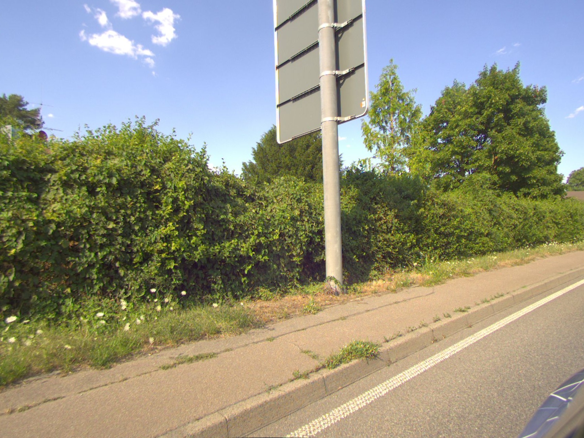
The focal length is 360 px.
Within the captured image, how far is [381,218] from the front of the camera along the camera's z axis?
8667 millimetres

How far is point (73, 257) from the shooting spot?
4.23m

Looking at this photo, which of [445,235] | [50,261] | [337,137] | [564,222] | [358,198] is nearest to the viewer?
[50,261]

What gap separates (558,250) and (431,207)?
777 cm

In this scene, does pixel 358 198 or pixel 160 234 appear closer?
pixel 160 234

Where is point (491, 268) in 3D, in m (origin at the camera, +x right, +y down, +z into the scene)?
(5.12, 1.22, 9.68)

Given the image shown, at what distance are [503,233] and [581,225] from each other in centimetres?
886

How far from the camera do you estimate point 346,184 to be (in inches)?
340

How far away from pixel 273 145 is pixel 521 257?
11952mm

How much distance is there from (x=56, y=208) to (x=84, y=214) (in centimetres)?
31

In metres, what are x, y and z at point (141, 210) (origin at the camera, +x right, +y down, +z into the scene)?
(-2.06, -0.11, 4.84)

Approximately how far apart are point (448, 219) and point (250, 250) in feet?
21.2

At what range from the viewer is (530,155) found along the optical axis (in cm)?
1984

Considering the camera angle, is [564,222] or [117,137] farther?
[564,222]

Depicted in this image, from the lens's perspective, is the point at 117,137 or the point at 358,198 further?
the point at 358,198

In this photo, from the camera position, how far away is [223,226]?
18.1 feet

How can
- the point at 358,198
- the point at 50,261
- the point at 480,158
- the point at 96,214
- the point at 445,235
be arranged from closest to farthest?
the point at 50,261 < the point at 96,214 < the point at 358,198 < the point at 445,235 < the point at 480,158

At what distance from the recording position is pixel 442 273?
8322 mm

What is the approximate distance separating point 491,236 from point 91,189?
12919 mm

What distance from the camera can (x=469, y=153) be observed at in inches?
953

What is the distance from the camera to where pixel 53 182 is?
4393mm

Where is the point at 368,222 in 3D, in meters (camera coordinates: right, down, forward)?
(1.65, 0.08, 8.01)

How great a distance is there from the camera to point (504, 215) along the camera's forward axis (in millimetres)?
14418
